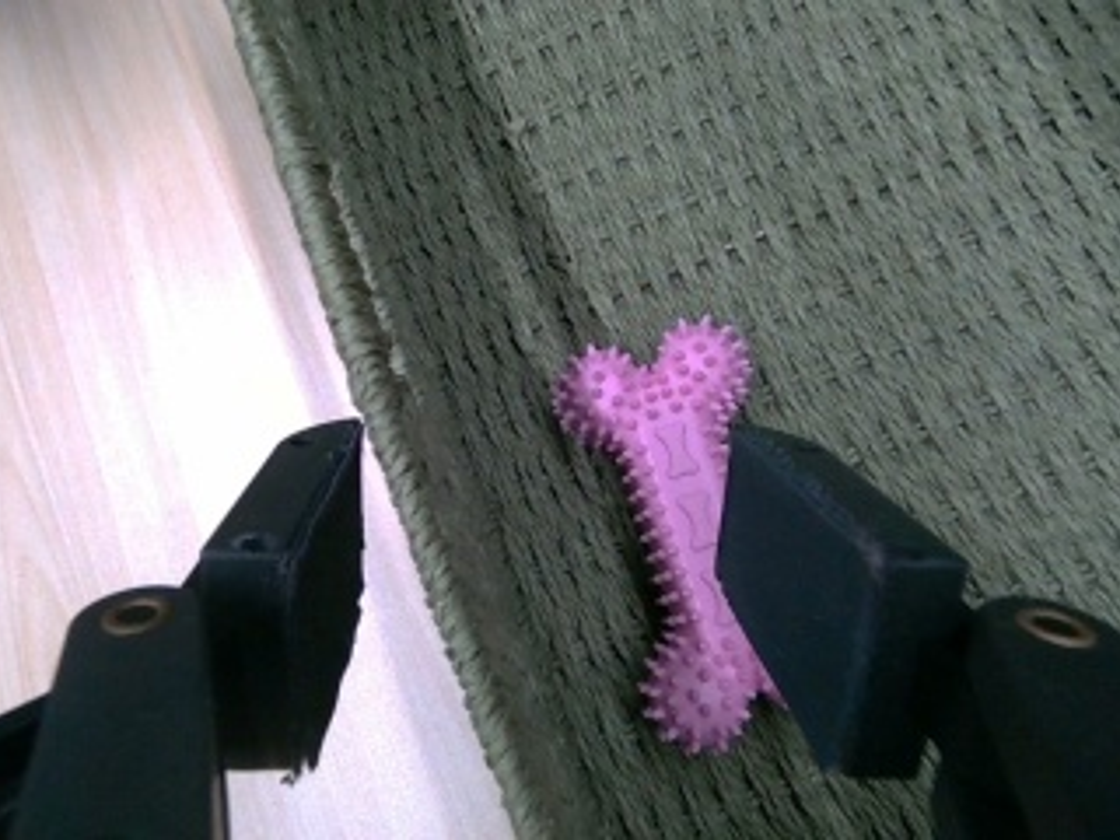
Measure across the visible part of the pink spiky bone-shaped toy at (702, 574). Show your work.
Actual size ~ 9.7 cm
Edge pixels: (647, 368), (743, 723)
Size in pixels = sqrt((743 - 647)**2 + (723 - 368)**2) = 368 px
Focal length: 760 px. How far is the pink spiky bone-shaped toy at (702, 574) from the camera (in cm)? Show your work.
Distance = focal length * actual size / size in pixels = 760 * 9.7 / 368 = 20.0 cm
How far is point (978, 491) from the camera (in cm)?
22.0
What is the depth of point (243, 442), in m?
0.273
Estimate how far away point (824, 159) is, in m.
0.249
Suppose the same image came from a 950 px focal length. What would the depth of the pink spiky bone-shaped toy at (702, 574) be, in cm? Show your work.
Distance = focal length * actual size / size in pixels = 950 * 9.7 / 368 = 25.0 cm
